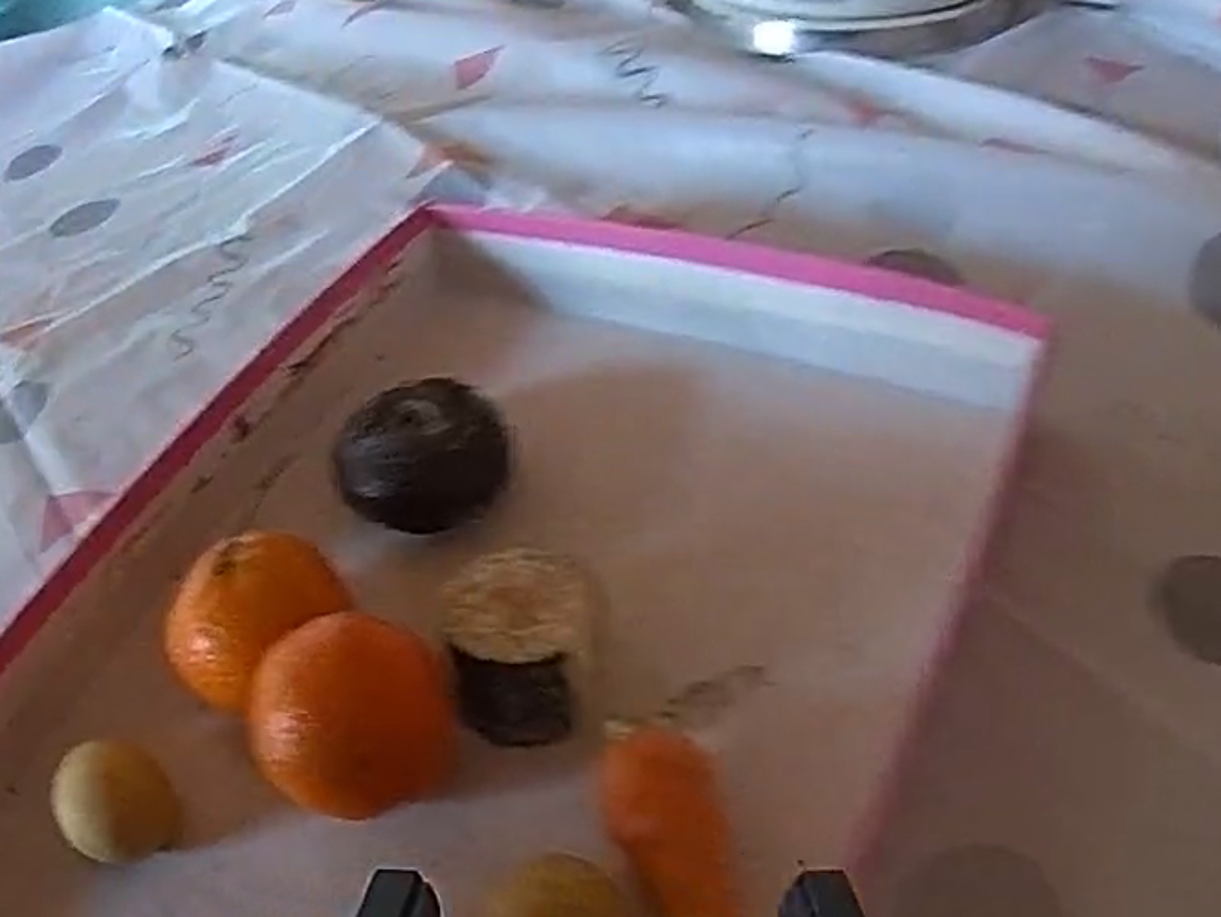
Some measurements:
**Question:** In the frame, is the carrot to the right or to the left of the dark round fruit at (422, 453)?
**Answer:** right

**Question:** Which side of the image would the pink-rimmed tray at (340, 321) move toward on its way to the carrot, the left or the right?
**Answer:** right

**Question:** Is the dark round fruit at (422, 453) too wide to fit between gripper fingers that open to 1.1 in? Return a boolean.
**Answer:** true

**Question:** to bring the carrot to the pink-rimmed tray at (340, 321), closer to camera or farther from camera?
**Answer:** farther

